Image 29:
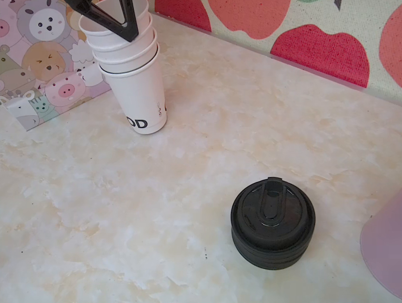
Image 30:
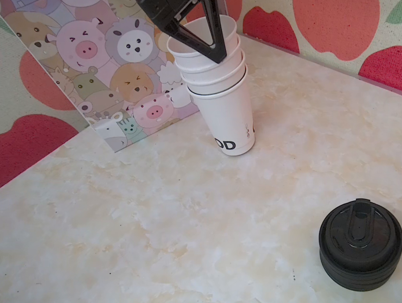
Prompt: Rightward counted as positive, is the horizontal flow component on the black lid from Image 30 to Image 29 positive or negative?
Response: Negative.

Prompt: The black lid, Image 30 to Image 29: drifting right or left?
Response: Left.

